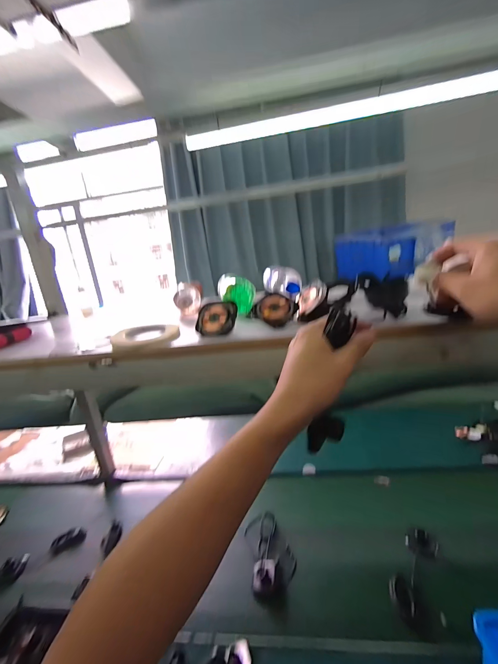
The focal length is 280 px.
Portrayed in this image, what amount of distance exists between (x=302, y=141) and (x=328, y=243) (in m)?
0.873

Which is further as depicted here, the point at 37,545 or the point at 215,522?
the point at 37,545

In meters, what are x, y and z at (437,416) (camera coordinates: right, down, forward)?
(0.729, 0.327, 1.078)

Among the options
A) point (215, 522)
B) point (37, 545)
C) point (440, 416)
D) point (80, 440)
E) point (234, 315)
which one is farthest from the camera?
point (80, 440)

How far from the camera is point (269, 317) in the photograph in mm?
406

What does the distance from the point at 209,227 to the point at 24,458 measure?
7.207ft

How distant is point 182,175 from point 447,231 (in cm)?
209.8

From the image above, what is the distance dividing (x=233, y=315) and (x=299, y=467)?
0.697m

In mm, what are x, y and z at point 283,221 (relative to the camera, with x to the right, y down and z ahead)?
(319, -1032, 2616)

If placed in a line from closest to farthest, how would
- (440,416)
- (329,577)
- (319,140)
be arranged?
1. (329,577)
2. (440,416)
3. (319,140)

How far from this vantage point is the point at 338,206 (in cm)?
249.7

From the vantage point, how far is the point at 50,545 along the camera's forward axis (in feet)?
2.500

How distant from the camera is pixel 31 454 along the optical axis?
1.189 meters

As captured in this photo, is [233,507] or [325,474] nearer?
[233,507]

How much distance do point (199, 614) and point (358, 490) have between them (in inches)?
19.89

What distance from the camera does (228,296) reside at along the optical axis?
516 millimetres

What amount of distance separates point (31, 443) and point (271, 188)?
250.1 centimetres

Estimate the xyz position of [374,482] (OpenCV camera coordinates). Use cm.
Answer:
(37.5, 45.2, 83.7)

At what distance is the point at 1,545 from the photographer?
78.3cm

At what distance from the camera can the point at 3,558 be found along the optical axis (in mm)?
742

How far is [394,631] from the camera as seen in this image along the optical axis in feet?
1.647

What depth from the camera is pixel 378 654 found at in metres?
0.466
